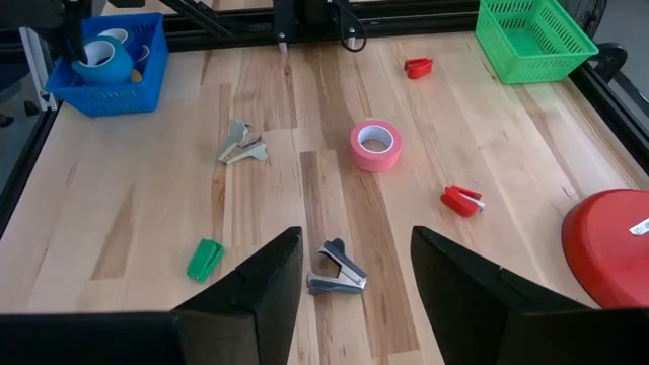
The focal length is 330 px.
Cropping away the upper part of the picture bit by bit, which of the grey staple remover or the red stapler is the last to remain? the grey staple remover
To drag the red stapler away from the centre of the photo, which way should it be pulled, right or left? right
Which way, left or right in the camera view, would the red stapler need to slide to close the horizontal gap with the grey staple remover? left
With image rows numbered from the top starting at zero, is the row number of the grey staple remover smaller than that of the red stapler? no
